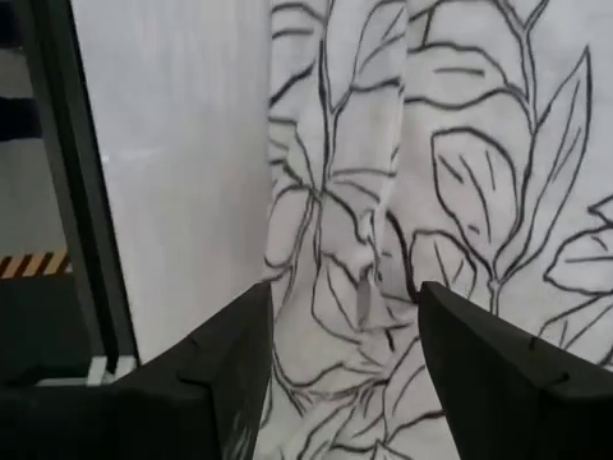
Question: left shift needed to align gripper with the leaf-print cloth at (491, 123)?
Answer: Nope

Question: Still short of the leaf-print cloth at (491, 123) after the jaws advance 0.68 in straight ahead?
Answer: Yep

